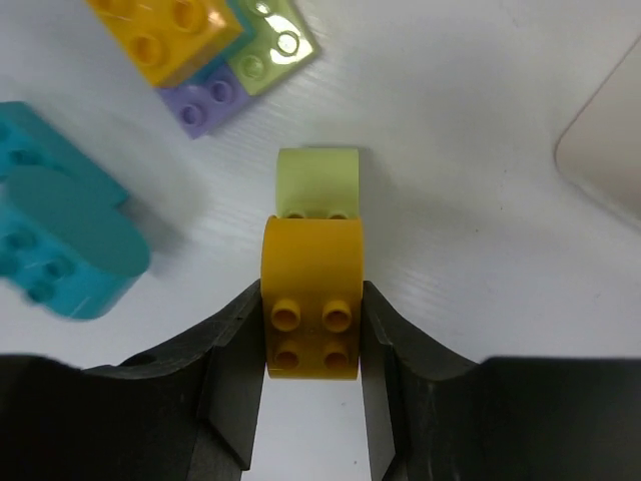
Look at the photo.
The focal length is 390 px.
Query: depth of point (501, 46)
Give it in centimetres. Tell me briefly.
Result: Close to 16.1 centimeters.
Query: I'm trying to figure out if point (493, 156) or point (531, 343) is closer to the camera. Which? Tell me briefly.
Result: Should be point (493, 156).
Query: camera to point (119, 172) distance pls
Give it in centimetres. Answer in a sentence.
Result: It's about 19.3 centimeters away.
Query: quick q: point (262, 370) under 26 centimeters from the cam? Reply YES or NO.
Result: YES.
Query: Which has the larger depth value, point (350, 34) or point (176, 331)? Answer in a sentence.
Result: Point (176, 331) is deeper.
